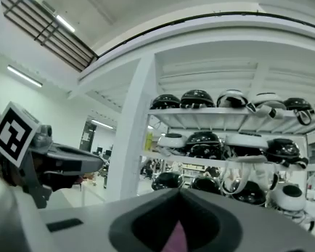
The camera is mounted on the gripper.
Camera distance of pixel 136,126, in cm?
108.8 cm
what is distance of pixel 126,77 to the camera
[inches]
74.4 in
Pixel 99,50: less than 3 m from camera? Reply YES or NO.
NO
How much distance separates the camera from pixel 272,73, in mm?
1101 mm
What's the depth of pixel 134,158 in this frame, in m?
1.044 m
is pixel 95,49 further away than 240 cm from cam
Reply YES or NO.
YES
